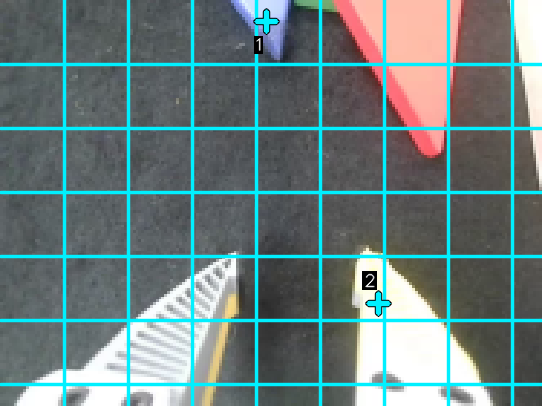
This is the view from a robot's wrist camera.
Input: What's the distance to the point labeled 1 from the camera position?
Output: 139 millimetres.
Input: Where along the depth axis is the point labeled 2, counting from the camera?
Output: 102 millimetres.
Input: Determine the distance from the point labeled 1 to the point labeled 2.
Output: 103 millimetres.
